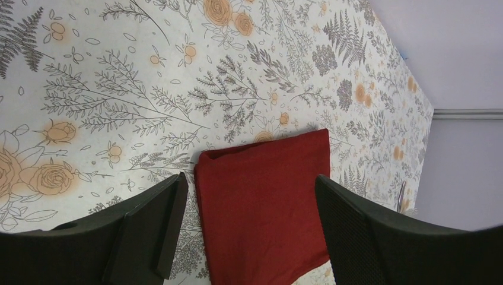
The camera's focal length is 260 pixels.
Does the TCP fall short of the dark red cloth at [264, 240] after 0.02 meters along its heading?
yes
Looking at the image, how far left or right of the fingertips is the dark red cloth at [264, 240]?
right: 0.020 meters
